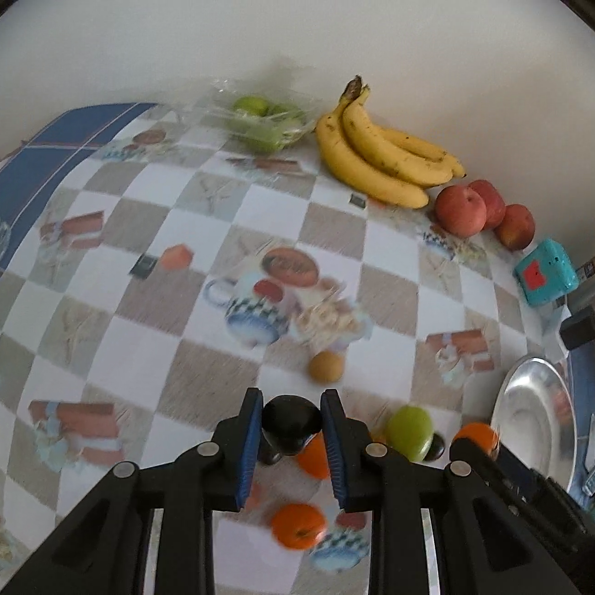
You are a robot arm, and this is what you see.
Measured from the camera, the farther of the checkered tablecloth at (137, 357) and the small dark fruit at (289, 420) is the checkered tablecloth.
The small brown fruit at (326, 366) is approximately 2.7 centimetres in width.
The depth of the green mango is 18.3 centimetres.
